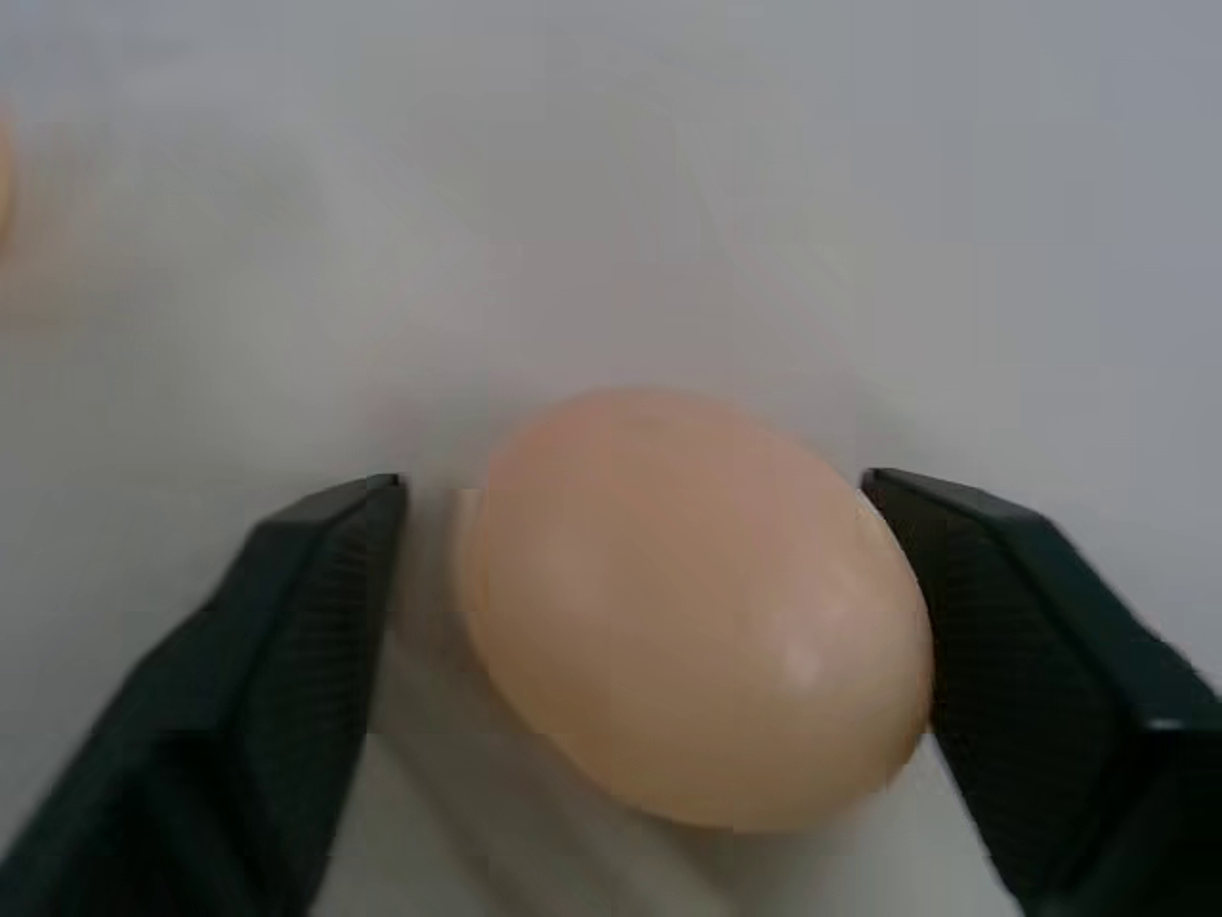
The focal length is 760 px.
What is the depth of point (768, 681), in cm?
6.4
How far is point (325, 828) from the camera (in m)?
0.071
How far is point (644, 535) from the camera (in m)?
0.070
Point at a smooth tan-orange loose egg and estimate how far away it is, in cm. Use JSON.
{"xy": [697, 602], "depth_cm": 6.6}
